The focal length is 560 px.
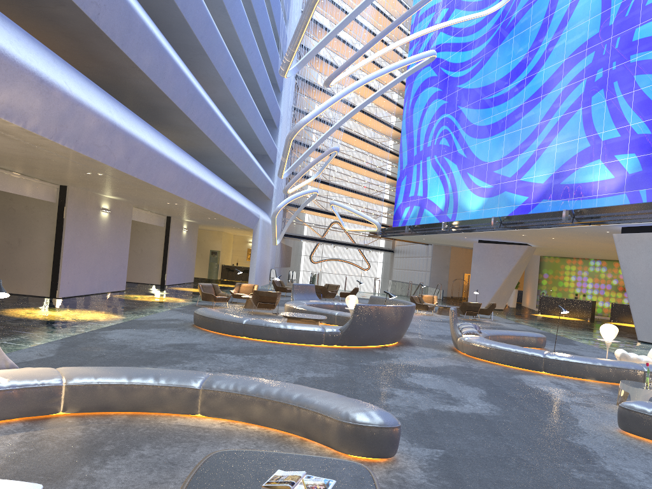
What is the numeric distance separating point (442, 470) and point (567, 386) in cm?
591

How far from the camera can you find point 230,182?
3834 centimetres

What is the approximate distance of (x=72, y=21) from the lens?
1282 cm

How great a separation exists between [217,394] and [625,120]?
21214 millimetres

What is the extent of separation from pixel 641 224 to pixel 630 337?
16.1 feet

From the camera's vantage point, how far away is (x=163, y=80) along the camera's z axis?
1485 centimetres

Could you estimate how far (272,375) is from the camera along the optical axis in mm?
8639

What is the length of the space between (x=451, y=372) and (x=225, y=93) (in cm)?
1974

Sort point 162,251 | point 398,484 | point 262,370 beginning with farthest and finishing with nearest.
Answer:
point 162,251
point 262,370
point 398,484

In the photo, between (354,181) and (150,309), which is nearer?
(150,309)

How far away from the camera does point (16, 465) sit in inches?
172

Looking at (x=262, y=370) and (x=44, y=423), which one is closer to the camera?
(x=44, y=423)

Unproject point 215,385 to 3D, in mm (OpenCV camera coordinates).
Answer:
(-1172, 1292, 5989)

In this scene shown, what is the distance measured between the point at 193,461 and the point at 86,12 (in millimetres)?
9143

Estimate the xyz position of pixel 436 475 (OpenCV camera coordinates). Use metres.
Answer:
(0.97, 1.87, 4.96)

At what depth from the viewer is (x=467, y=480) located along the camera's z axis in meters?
4.92

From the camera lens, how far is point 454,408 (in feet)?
24.8

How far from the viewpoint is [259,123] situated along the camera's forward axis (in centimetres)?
3053

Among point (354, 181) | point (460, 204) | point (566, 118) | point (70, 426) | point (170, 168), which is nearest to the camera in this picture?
point (70, 426)

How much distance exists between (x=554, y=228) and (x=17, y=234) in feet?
67.9

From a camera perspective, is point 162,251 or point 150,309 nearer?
point 150,309

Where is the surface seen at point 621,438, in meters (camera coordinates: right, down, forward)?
(3.57, 2.11, 6.81)

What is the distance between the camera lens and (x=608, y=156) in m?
22.3
